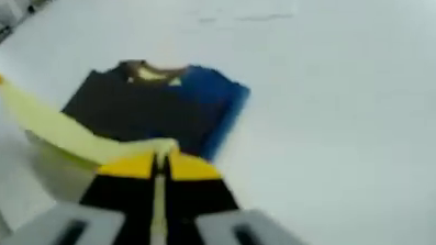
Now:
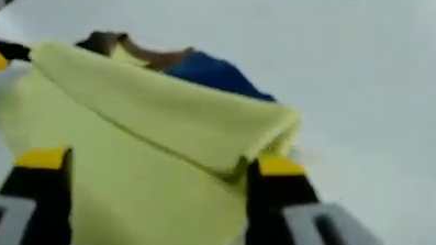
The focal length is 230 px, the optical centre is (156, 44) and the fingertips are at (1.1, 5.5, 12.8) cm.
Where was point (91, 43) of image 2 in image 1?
[120, 70]
